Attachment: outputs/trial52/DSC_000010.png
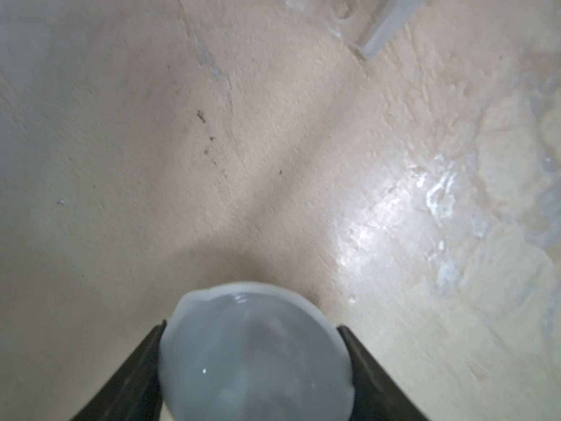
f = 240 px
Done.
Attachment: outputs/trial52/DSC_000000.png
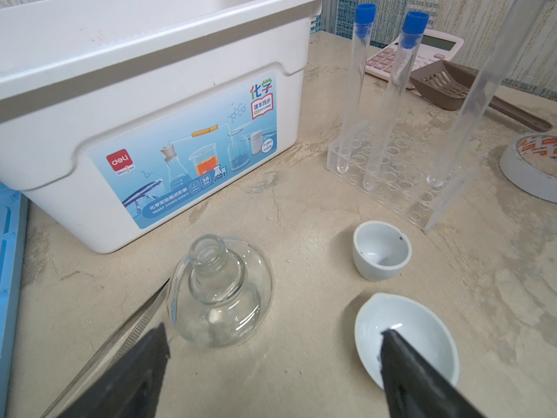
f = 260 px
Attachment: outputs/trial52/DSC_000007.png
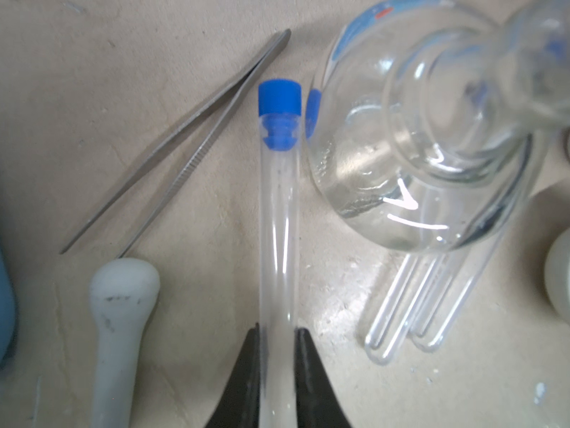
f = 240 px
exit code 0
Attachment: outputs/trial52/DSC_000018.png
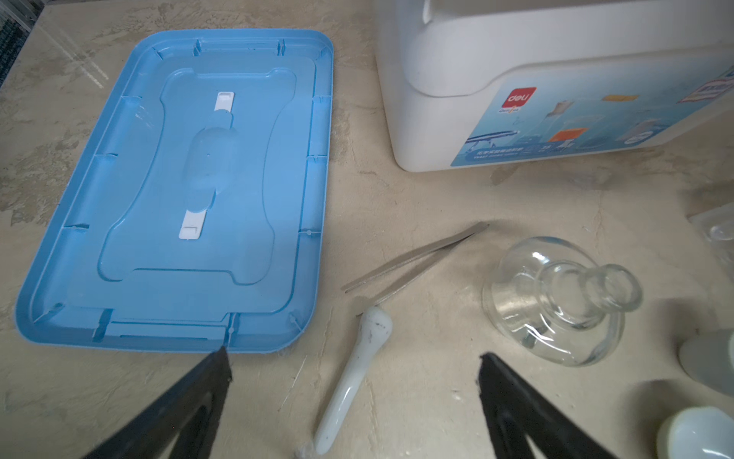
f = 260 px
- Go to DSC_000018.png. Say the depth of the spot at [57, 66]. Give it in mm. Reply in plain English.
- 330 mm or so.
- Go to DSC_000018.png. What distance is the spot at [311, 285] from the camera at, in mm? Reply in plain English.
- 218 mm or so.
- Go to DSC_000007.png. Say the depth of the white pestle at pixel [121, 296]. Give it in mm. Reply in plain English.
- Roughly 89 mm.
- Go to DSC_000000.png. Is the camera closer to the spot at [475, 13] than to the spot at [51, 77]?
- no
